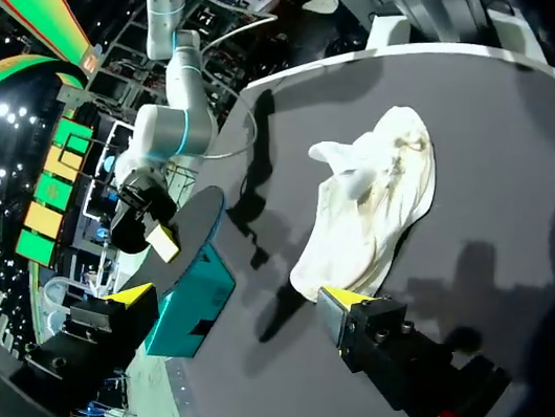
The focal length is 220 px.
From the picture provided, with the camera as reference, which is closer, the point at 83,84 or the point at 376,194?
the point at 376,194

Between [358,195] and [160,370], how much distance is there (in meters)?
3.519

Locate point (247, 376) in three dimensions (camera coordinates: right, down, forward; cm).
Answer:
(-4.7, 33.8, 34.9)

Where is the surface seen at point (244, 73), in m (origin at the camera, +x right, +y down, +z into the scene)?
(-0.350, -1.634, 2.316)

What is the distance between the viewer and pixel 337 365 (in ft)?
0.830

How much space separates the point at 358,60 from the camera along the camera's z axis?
16.76 inches

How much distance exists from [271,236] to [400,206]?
28.4 centimetres

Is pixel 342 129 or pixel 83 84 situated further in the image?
pixel 83 84

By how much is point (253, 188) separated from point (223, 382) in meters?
0.497

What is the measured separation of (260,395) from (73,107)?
21.032 feet

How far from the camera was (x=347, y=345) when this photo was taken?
7.7 cm

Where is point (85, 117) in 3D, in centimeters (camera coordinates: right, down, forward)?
(-459.7, -228.4, 354.6)

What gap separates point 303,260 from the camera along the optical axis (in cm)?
25.2

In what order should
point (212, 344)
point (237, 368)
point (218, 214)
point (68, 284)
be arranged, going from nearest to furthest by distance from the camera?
1. point (218, 214)
2. point (237, 368)
3. point (212, 344)
4. point (68, 284)

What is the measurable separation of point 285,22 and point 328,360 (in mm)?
3514

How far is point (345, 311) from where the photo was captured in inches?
3.21

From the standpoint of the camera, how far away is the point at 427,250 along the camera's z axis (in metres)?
0.232

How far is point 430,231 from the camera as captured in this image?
0.776ft

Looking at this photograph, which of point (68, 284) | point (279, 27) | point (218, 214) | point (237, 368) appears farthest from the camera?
point (68, 284)

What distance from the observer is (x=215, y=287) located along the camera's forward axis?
45.8cm

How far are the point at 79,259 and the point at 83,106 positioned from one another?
161.34 inches

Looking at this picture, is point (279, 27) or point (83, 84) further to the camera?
point (83, 84)

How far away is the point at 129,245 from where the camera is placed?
10.87 inches
